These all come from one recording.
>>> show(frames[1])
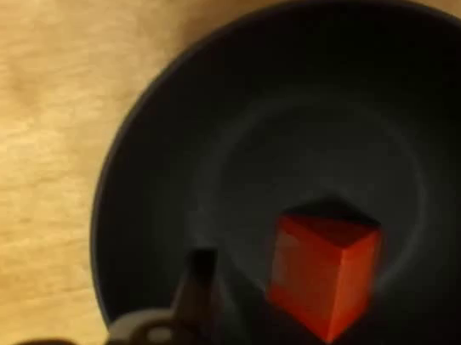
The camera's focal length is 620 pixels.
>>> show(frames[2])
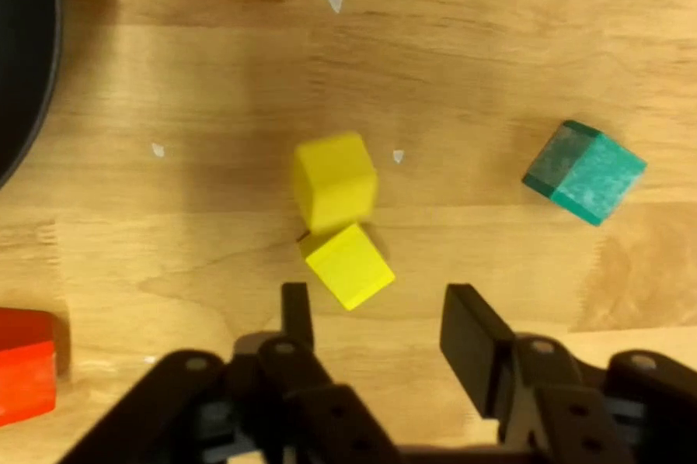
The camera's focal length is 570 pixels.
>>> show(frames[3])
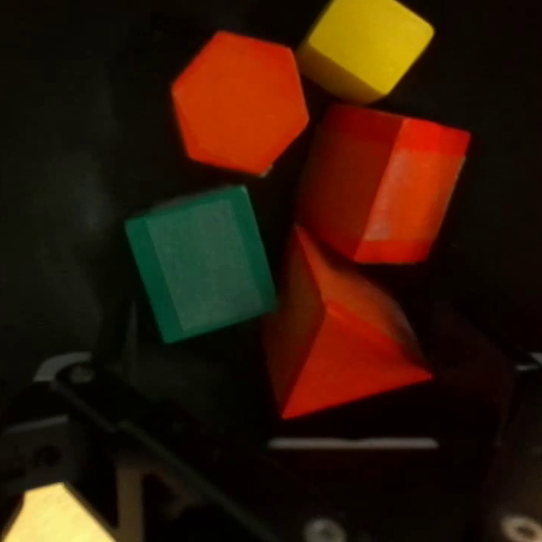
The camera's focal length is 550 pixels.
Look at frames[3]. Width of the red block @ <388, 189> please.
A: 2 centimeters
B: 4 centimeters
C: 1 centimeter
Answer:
B
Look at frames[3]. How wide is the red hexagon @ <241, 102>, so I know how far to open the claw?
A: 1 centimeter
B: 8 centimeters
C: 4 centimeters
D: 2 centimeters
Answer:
C
